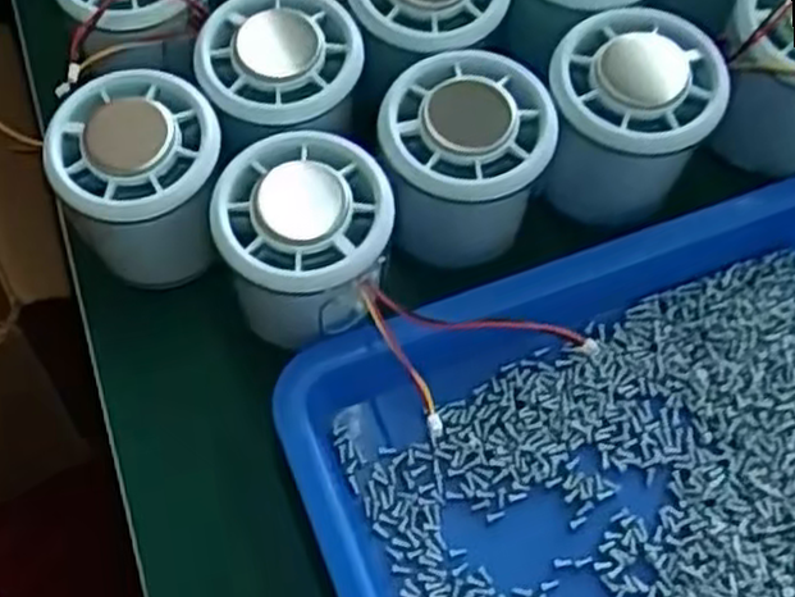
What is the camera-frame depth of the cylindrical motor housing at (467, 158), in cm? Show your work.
Opposite edges: (469, 49), (469, 268)
Actual span parallel to the image plane ≈ 7.5 cm
Span in pixels = 268 − 49 = 219 px
Focal length ≈ 990 px
Distance from the camera = focal length × actual span / span in pixels = 990 × 7.5 / 219 = 33.9 cm
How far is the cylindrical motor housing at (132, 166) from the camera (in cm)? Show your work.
Opposite edges: (139, 69), (139, 288)
Actual span parallel to the image plane ≈ 7.6 cm
Span in pixels = 288 − 69 = 219 px
Distance from the camera = focal length × actual span / span in pixels = 990 × 7.6 / 219 = 34.4 cm
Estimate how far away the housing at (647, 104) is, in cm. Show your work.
Opposite edges: (633, 7), (632, 225)
Actual span parallel to the image plane ≈ 7.6 cm
Span in pixels = √((633 − 632)² + (225 − 7)²) = 218 px
Distance from the camera = focal length × actual span / span in pixels = 990 × 7.6 / 218 = 34.5 cm
